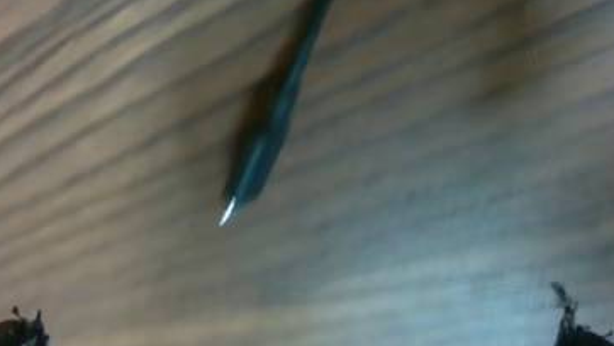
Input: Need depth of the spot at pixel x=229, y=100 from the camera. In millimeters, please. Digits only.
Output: 142
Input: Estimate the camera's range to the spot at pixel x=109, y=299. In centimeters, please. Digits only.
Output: 17.8
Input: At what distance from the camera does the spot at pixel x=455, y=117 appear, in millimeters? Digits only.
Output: 133
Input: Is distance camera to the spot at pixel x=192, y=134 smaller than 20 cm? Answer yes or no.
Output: Yes
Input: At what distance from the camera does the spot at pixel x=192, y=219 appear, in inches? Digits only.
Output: 6.3
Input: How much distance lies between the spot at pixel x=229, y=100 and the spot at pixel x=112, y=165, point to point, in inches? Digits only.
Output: 1.6
